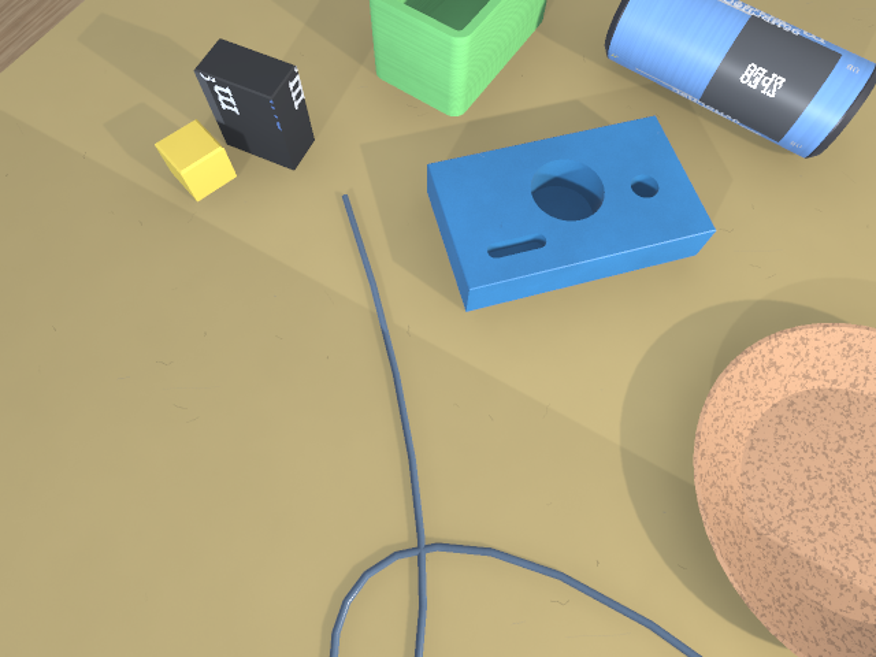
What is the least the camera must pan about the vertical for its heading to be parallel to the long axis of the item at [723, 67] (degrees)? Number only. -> 57
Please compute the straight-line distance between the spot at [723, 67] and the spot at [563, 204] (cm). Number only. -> 11
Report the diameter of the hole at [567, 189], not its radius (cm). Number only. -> 4
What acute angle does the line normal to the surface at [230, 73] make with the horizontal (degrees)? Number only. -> 89
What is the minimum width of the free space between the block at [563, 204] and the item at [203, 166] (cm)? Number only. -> 10
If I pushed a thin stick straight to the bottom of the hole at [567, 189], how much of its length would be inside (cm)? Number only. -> 2
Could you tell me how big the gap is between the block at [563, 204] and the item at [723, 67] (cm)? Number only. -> 3
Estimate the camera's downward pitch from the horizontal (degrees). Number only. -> 67
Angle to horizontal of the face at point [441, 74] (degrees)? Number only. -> 90
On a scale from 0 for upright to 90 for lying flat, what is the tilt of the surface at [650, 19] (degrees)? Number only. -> 40
